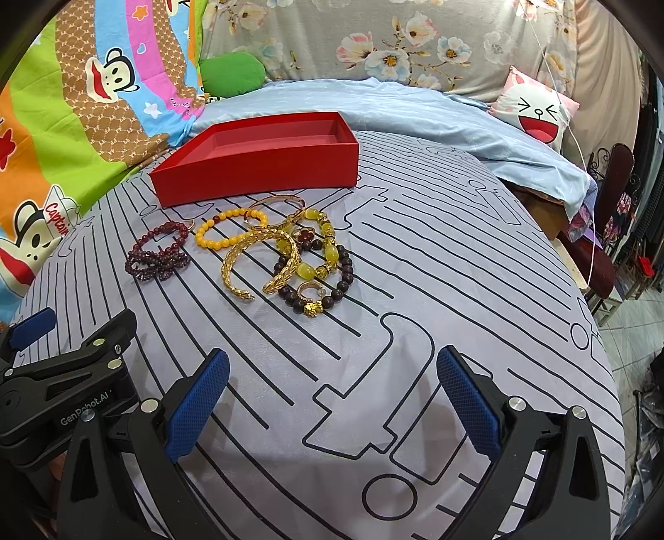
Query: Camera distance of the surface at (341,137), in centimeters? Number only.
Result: 36.5
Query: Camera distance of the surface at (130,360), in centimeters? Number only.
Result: 12.8
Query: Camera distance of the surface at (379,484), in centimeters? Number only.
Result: 9.0
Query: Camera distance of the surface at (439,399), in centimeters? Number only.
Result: 11.8
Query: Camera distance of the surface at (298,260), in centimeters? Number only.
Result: 18.3
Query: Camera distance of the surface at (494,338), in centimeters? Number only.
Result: 14.2
